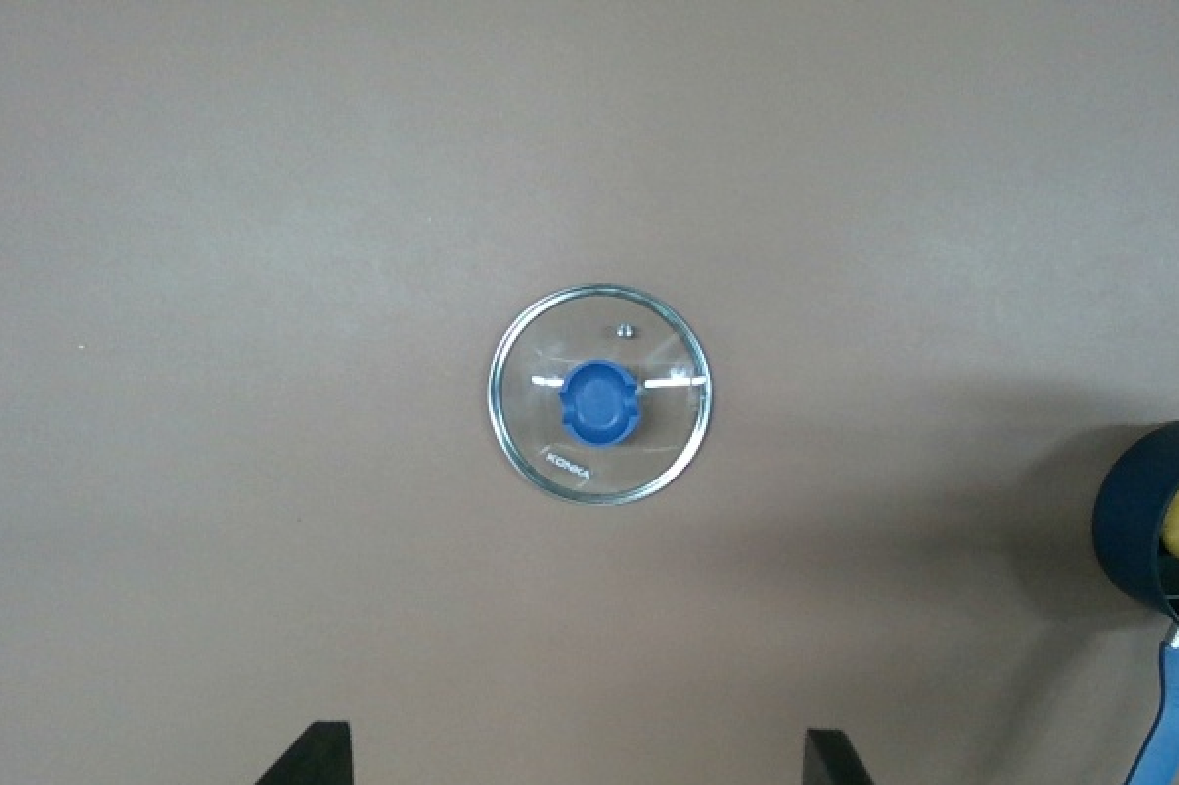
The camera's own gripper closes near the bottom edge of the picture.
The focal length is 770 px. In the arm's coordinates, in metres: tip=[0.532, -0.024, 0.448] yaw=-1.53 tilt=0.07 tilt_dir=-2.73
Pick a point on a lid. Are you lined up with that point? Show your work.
Lid: at (598, 396)
Spot straight below the gripper: (600, 475)
Offset right in the picture ≈ 0.001 m
Offset up in the picture ≈ 0.065 m
Picture right, in the arm's axes = (cos(yaw), sin(yaw)) = (cos(-1.53), sin(-1.53)) = (0.041, -0.999)
Picture up, in the arm's axes = (-sin(yaw), cos(yaw)) = (0.999, 0.041)
Move = offset right × picture right + offset up × picture up = 0.001 × (0.041, -0.999) + 0.065 × (0.999, 0.041) = (0.065, 0.002) m
Target = tip + move = (0.532, -0.024) + (0.065, 0.002) = (0.597, -0.022) m
Distance to move = √(0.065² + 0.002²) = 0.065 m
Lined up (within 0.02 m)? 0.065 ≥ 0.02, so no
